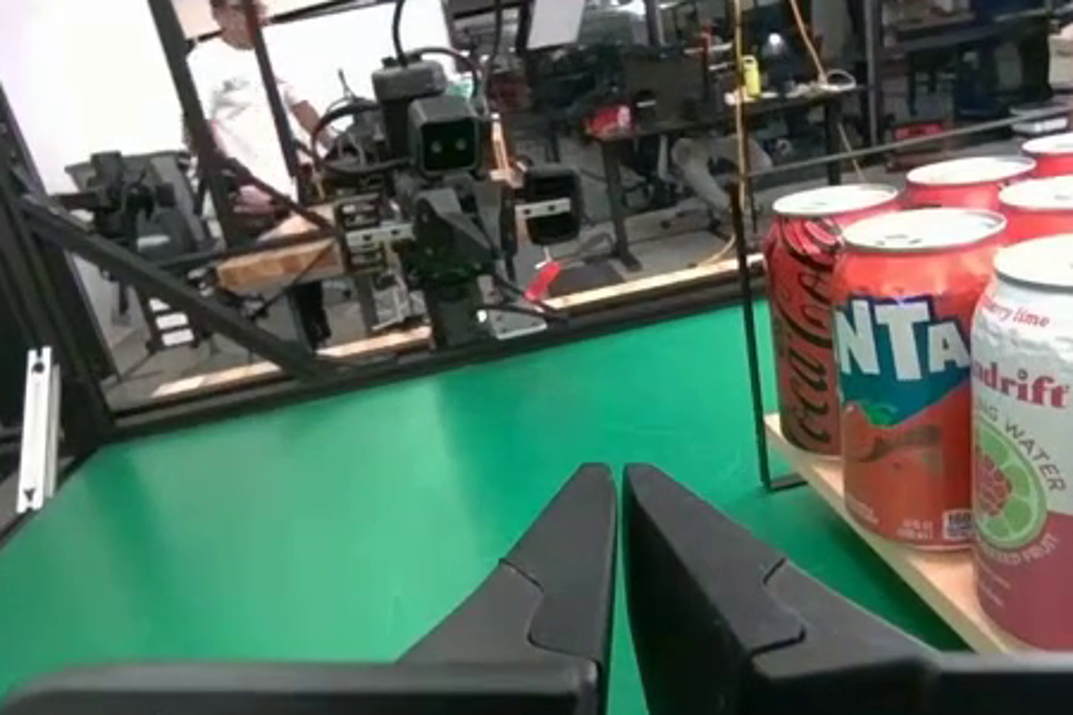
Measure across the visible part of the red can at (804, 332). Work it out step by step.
Real size ≈ 12.5 cm
Edge pixels: (782, 430), (839, 186)
Size in pixels = √((839 - 782)² + (430 - 186)²) = 251 px
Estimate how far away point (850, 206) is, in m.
0.333
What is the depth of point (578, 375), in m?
0.724
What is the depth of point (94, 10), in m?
2.770
